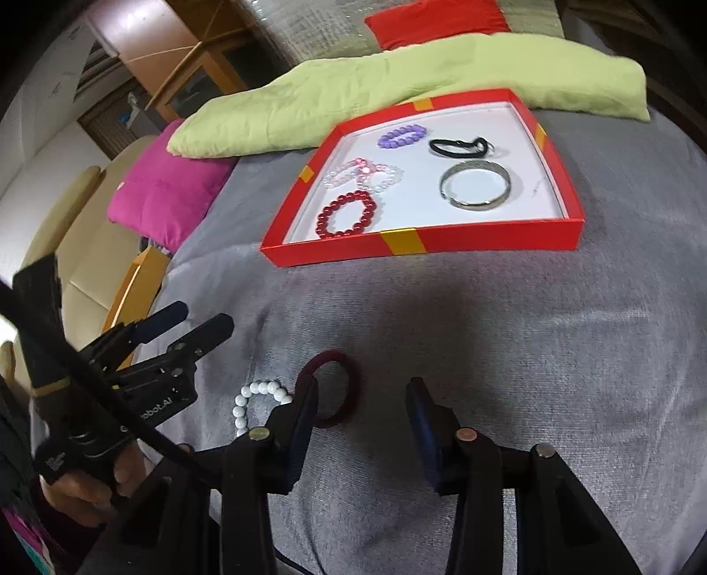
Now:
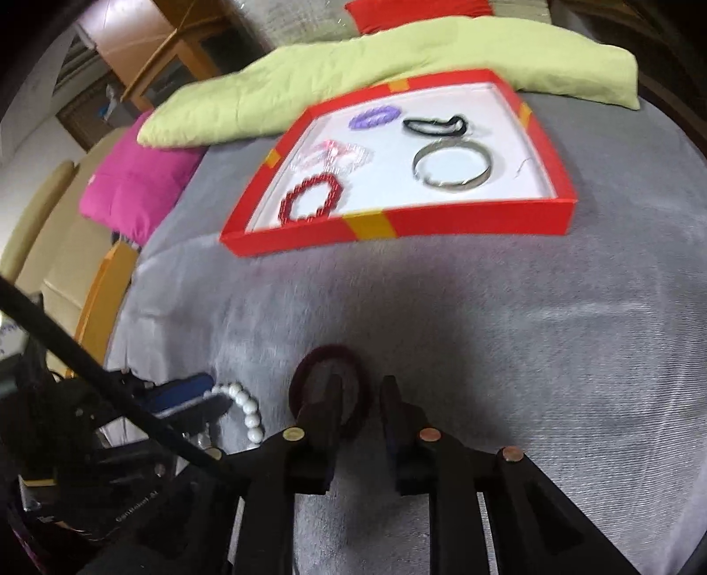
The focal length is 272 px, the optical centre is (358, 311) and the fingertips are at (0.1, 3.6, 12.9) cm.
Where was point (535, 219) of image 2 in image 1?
[548, 237]
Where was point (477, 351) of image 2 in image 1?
[495, 353]
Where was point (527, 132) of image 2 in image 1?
[542, 153]
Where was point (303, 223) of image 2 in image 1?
[341, 238]
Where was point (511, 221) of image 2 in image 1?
[528, 238]
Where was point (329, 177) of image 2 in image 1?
[362, 195]
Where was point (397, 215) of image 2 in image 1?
[427, 233]
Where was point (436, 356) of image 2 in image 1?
[460, 357]
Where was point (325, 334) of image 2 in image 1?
[363, 338]
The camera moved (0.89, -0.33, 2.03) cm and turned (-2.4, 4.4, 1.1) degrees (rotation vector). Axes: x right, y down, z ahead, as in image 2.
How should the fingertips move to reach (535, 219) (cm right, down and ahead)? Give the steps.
Match in image 1: (548, 237)
Lens distortion: too large to triangulate
Estimated depth: about 12.4 cm
Right of the camera: about 10.0 cm
Down from the camera: about -5.2 cm
From the fingertips = (right, down, depth) - fingertips = (10.0, -5.2, 12.4) - (0.1, 3.6, 12.9) = (9.9, -8.8, -0.5) cm
Between the fingers? no
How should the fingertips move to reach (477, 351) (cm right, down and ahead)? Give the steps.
Match in image 1: (495, 353)
Lens distortion: too large to triangulate
Estimated depth: about 12.3 cm
Right of the camera: about 5.8 cm
Down from the camera: about 1.9 cm
From the fingertips = (right, down, depth) - fingertips = (5.8, 1.9, 12.3) - (0.1, 3.6, 12.9) = (5.7, -1.7, -0.6) cm
Between the fingers? no
